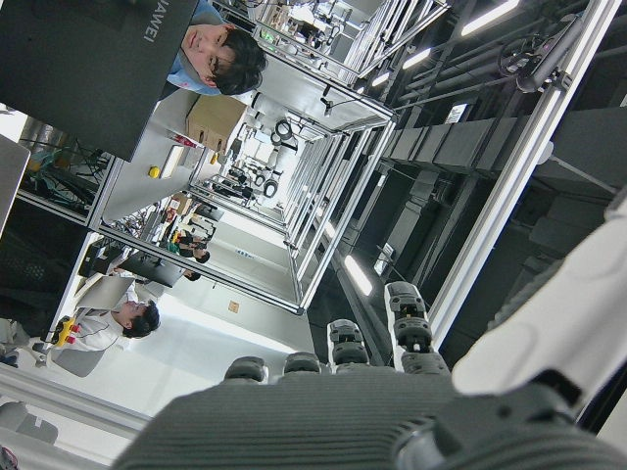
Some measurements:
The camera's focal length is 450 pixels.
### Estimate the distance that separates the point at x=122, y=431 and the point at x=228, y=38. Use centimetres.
Around 106.2 cm.

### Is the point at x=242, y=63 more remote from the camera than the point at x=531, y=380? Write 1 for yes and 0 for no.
1

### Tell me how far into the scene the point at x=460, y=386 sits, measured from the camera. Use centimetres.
Around 8.1 cm.

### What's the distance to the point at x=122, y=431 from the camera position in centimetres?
Around 73.1 cm.

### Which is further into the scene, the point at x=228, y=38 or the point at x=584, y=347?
The point at x=228, y=38.

